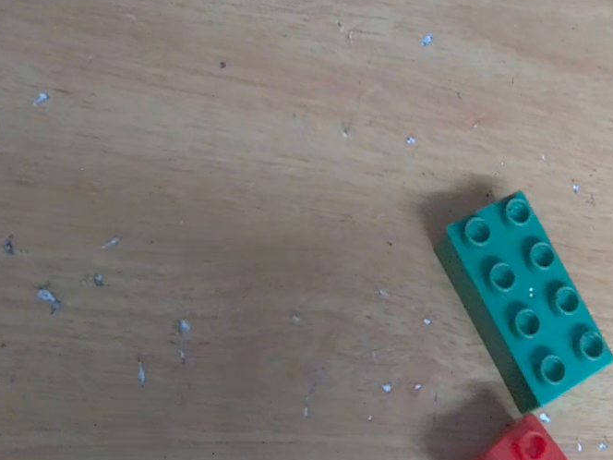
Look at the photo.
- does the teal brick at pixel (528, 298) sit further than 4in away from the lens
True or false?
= True
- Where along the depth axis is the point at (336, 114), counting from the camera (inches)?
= 9.3
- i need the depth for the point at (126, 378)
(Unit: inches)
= 8.0
